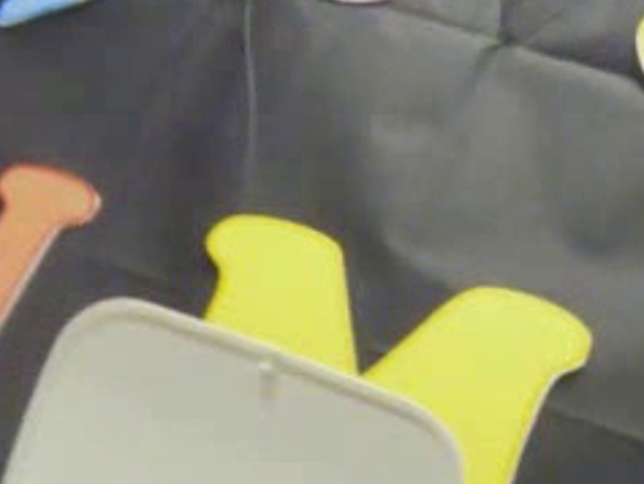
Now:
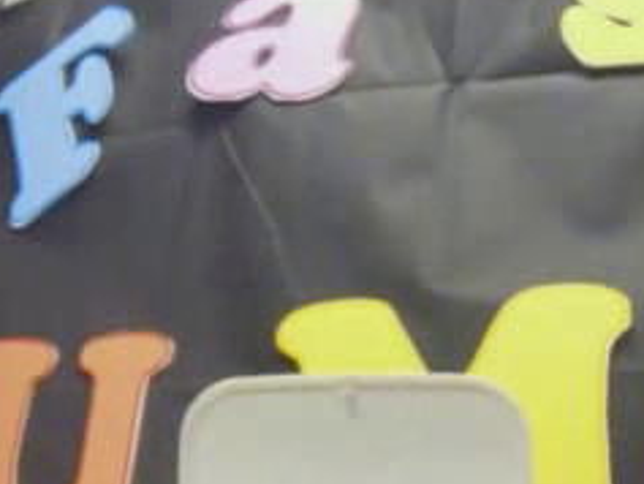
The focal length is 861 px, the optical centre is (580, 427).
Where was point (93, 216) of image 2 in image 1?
[81, 39]
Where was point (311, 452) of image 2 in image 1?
[202, 421]
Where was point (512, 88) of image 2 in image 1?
[560, 70]
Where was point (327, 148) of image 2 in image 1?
[345, 58]
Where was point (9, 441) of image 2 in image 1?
out of view
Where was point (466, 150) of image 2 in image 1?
[485, 115]
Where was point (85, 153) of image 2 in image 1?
out of view
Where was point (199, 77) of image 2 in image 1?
out of view
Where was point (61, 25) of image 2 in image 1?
out of view
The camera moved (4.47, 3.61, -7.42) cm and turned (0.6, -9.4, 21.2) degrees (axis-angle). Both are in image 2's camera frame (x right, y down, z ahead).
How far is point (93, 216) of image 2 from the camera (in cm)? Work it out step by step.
Match in image 1: (81, 39)
Lens distortion: too large to triangulate
Estimated depth ≈ 90.8 cm
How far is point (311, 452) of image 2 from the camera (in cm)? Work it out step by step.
Match in image 1: (202, 421)
Lens distortion: too large to triangulate
Estimated depth ≈ 43.3 cm
